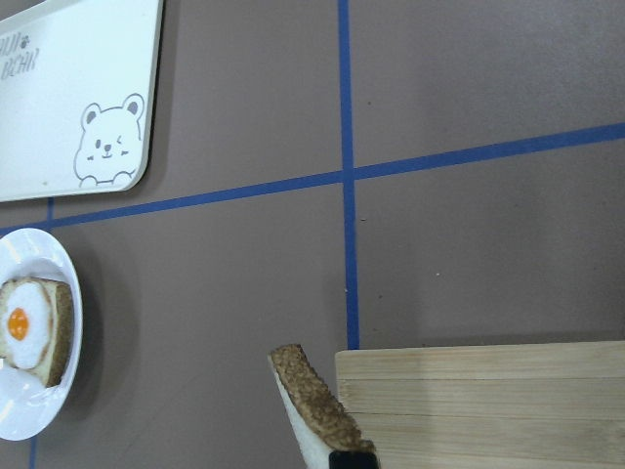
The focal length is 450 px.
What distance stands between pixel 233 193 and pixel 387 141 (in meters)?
0.152

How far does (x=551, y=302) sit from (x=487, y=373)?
0.202 feet

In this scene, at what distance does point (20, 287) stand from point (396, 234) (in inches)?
16.89

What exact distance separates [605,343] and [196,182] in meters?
0.357

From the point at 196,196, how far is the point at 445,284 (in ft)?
0.826

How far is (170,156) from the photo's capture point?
466 millimetres

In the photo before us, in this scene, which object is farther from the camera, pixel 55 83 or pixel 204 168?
pixel 55 83

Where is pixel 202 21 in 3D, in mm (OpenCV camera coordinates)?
(-115, -222, 472)

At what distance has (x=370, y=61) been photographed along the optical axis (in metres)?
0.373

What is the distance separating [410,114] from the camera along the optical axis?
13.80 inches

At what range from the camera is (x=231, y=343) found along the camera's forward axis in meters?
0.400

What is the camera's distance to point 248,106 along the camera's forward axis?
0.427m

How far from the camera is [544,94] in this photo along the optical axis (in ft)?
1.008

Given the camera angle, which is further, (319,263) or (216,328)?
(216,328)

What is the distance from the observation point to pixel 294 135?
399 mm

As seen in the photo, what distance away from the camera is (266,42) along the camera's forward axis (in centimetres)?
42.8

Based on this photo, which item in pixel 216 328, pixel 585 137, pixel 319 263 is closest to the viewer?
pixel 585 137

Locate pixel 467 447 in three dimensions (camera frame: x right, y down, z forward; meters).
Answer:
(0.098, 0.136, 0.286)

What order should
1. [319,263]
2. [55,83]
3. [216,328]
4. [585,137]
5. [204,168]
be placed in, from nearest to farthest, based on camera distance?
[585,137] < [319,263] < [216,328] < [204,168] < [55,83]

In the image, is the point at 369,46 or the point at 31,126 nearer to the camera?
the point at 369,46

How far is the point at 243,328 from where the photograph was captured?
396mm

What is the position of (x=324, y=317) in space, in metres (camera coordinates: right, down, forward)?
(0.010, 0.067, 0.361)

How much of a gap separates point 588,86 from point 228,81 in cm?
30.8
